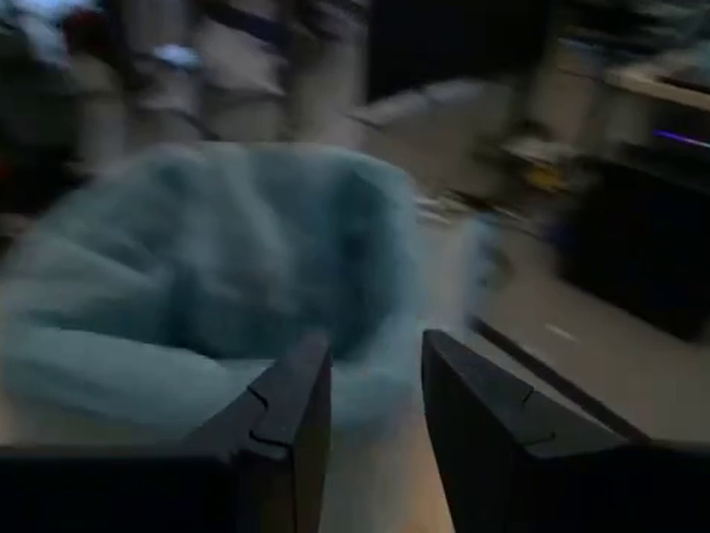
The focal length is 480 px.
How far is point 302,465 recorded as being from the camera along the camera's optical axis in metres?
0.07

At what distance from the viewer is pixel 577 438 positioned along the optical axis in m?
0.06

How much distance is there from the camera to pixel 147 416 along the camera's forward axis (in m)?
0.19

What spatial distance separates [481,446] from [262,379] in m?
0.04

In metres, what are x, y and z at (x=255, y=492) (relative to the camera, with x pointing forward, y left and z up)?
(0.044, 0.009, -0.021)

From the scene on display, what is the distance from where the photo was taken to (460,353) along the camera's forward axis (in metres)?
0.09

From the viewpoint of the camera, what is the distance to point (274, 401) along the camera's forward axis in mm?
69

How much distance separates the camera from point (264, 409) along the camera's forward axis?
0.219ft

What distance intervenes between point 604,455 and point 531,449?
13 mm

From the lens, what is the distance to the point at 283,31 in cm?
273.0

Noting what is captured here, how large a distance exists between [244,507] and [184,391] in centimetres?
16.3

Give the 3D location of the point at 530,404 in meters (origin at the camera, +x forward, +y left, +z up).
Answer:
(0.070, -0.025, -0.020)

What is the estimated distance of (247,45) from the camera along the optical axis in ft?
8.82

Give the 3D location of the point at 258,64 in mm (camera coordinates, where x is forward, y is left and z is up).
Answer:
(2745, 570, 1179)

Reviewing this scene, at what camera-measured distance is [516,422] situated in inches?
2.55
